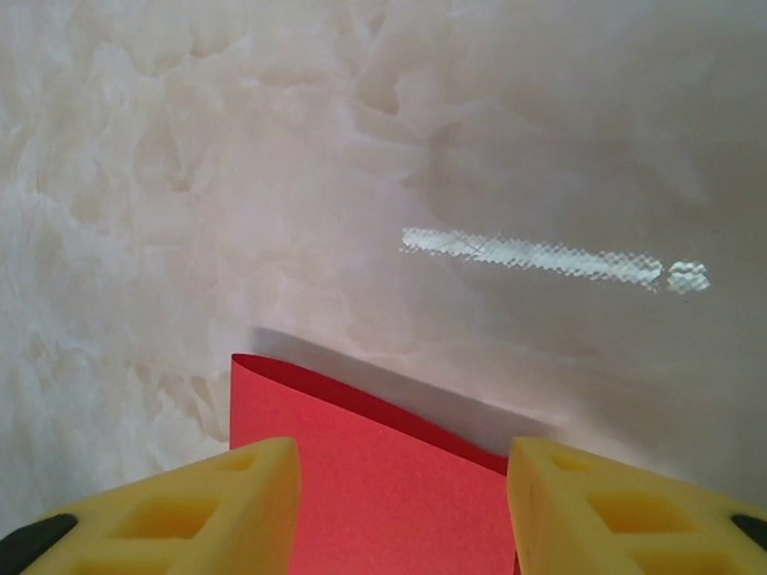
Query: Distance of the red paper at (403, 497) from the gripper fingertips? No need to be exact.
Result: 4 centimetres
